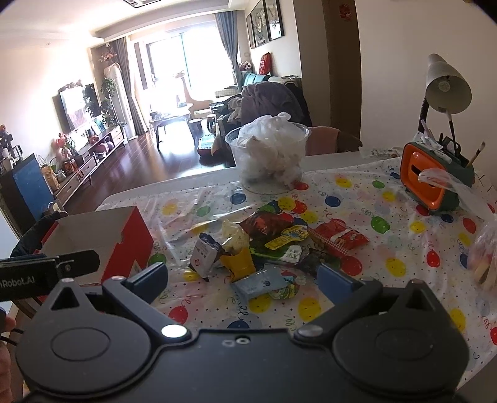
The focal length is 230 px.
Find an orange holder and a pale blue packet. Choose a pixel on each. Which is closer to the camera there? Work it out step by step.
Orange holder: at (413, 158), depth ~ 47.9 cm
Pale blue packet: at (259, 284), depth ~ 36.8 cm
Depths: 36.8 < 47.9
Closer: pale blue packet
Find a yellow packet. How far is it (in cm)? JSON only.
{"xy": [239, 263], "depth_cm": 39.9}
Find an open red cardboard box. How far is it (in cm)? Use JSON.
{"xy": [130, 238], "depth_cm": 41.4}
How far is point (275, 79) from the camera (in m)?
2.10
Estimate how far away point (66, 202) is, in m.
2.13
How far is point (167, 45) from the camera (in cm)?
364.8
